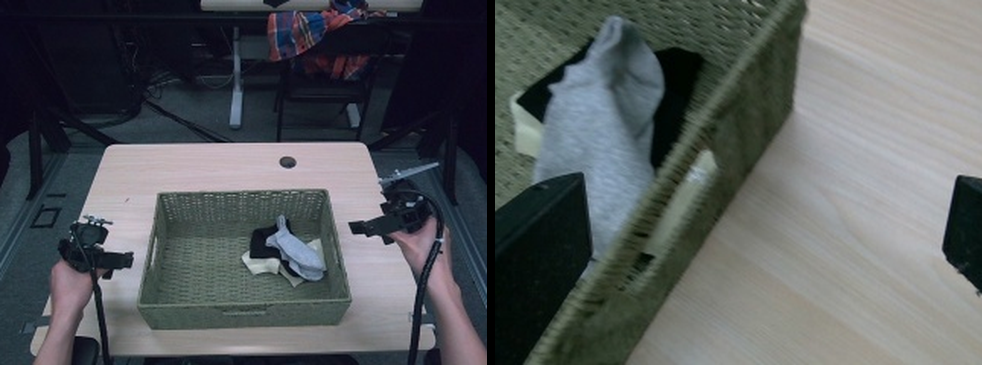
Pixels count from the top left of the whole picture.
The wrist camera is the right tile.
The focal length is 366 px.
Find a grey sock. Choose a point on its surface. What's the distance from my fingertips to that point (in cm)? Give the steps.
Where the fingertips would meet: at (763, 184), depth ≈ 11.2 cm
Grey sock: at (598, 130), depth ≈ 22.9 cm
Forward = object depth - fingertip depth = 22.9 - 11.2 = 11.7 cm
Right of the fingertips ≈ -9.4 cm
Down from the fingertips ≈ -2.7 cm
Straight-line distance = sqrt(forward^2 + right^2 + down^2) = sqrt(11.7^2 + (-9.4)^2 + (-2.7)^2) = 15.2 cm
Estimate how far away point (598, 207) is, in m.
0.223
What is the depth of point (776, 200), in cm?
26.4
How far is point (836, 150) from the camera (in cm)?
27.0
